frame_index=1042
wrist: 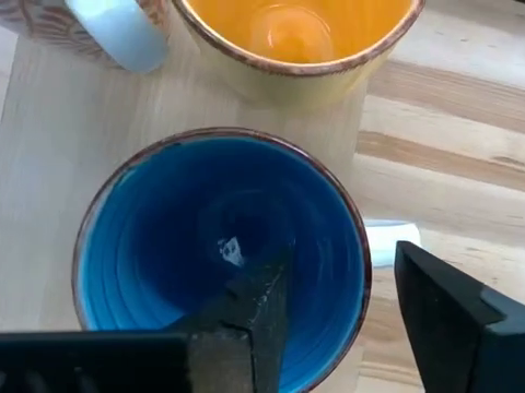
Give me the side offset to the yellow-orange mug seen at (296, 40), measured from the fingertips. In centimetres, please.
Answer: 1.9cm to the left
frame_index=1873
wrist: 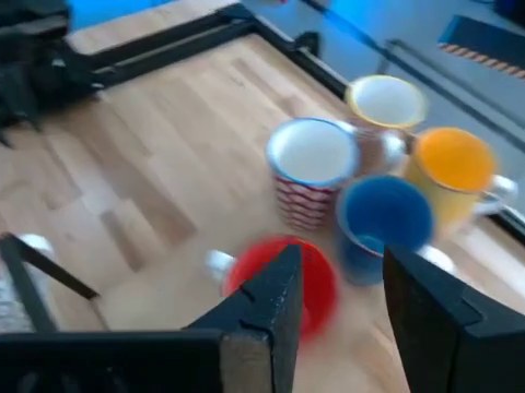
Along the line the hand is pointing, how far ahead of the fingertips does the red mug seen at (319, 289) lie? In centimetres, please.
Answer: 14.3cm
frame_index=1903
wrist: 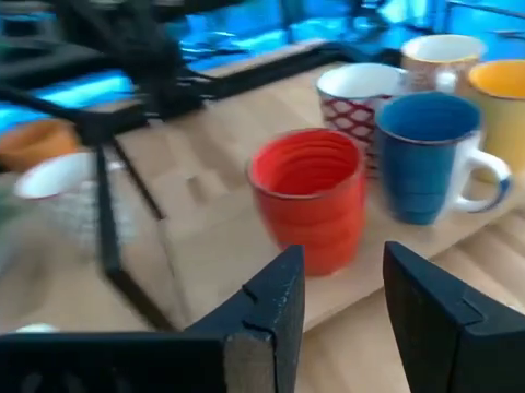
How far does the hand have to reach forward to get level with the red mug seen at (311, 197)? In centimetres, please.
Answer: 12.2cm
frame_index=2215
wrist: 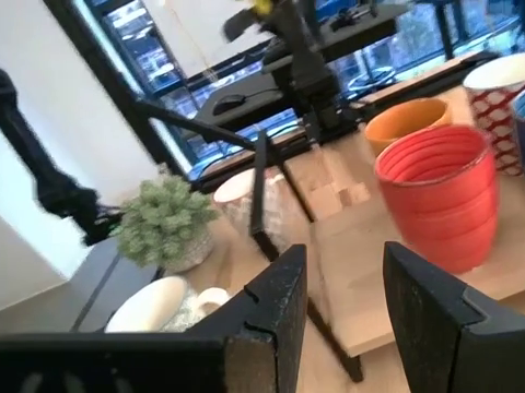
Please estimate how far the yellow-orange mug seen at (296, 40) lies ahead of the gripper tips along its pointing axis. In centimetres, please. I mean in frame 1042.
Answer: 13.6cm
